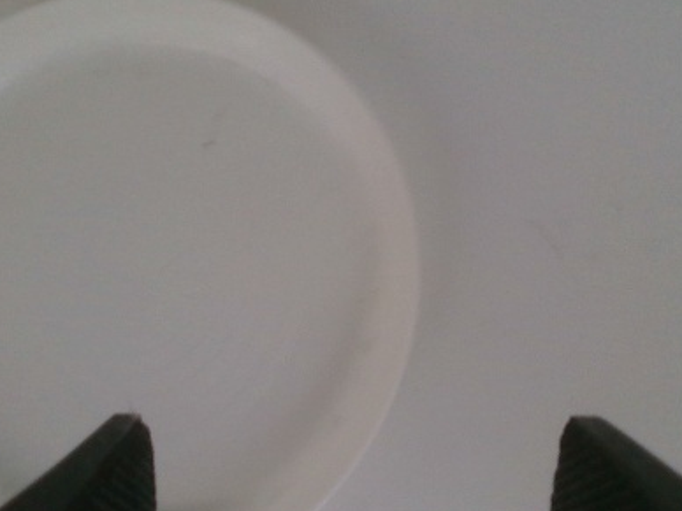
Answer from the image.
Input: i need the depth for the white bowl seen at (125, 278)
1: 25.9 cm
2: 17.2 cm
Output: 1
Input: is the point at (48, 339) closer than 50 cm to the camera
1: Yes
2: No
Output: 1
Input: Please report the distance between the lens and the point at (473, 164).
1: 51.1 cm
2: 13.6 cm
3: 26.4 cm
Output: 3
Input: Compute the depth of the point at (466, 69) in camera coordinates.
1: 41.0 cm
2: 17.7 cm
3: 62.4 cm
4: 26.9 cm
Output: 4
